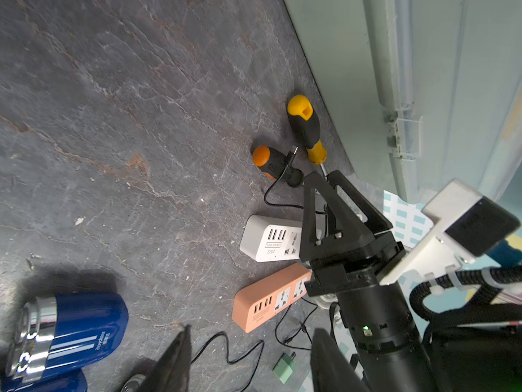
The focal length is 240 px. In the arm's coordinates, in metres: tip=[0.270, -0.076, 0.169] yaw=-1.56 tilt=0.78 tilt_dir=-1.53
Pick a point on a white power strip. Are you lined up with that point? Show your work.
White power strip: pixel (271, 241)
Spot straight below the gripper: (112, 213)
Gap right in the picture ≈ 0.161 m
Gap up in the picture ≈ -0.081 m
Picture right, in the arm's axes = (cos(yaw), sin(yaw)) = (cos(-1.56), sin(-1.56)) = (0.011, -1.000)
Picture up, in the arm's axes = (-sin(yaw), cos(yaw)) = (1.000, 0.011)
Move = gap right * picture right + gap up * picture up = 0.161 * (0.011, -1.000) + (-0.081) * (1.000, 0.011) = (-0.079, -0.162) m
New position = tip + move = (0.270, -0.076) + (-0.079, -0.162) = (0.191, -0.238) m
Length of the move = sqrt((-0.079)^2 + (-0.162)^2) = 0.180 m
Lined up (within 0.02 m)? 0.180 >= 0.02, so no
